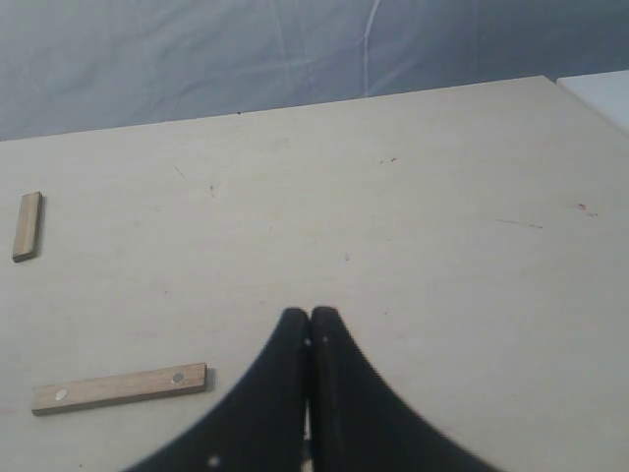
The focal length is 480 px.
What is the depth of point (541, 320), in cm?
34.5
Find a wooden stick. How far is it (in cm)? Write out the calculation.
Pixel: (184, 379)
Edges: (33, 402), (205, 376)
Size in pixels = sqrt((205 - 33)**2 + (402 - 376)**2) = 174 px
Actual size ~ 11.3 cm
Distance from the camera = focal length * actual size / size in pixels = 480 * 11.3 / 174 = 31.2 cm
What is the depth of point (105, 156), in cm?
61.6
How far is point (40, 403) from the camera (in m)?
0.318
